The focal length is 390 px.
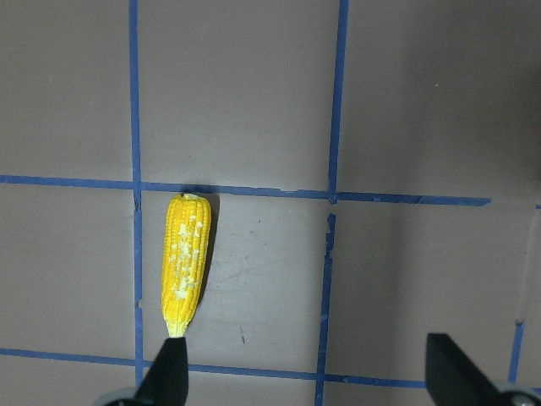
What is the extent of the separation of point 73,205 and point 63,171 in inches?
1.73

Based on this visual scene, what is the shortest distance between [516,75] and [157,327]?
534mm

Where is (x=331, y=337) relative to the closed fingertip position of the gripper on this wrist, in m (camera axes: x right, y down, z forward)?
(0.063, 0.116, 0.345)

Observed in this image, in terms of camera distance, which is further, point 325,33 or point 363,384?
point 363,384

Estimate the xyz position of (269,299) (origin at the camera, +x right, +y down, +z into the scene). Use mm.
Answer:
(-6, 125, 503)

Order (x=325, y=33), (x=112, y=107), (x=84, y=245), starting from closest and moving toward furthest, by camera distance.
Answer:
1. (x=325, y=33)
2. (x=112, y=107)
3. (x=84, y=245)

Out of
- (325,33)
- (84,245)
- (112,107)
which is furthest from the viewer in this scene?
(84,245)

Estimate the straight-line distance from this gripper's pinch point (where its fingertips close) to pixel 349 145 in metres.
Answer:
0.34

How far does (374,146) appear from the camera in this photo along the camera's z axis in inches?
18.19

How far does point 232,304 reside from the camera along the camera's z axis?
1.664 feet

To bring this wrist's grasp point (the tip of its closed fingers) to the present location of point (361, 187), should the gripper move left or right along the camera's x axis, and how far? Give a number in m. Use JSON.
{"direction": "right", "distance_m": 0.093}

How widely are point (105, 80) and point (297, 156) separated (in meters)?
0.25

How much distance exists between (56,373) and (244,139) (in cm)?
41.8

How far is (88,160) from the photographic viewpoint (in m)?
0.49

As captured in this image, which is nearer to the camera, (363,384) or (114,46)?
(114,46)

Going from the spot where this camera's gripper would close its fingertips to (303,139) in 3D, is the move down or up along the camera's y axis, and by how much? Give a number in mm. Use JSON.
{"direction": "up", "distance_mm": 134}

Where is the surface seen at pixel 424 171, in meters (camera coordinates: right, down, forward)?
(0.178, -0.037, 0.463)

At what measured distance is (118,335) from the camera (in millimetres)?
525

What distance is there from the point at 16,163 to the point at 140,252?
192 mm

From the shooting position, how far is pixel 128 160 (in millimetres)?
484

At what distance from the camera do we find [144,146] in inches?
18.88

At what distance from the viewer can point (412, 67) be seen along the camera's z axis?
44.4 centimetres

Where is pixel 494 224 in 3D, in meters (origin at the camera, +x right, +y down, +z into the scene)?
(0.265, 0.027, 0.468)

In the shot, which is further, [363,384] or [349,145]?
[363,384]

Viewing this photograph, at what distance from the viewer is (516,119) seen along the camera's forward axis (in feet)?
1.47

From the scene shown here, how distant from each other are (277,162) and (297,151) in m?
0.03

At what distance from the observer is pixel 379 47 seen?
0.44m
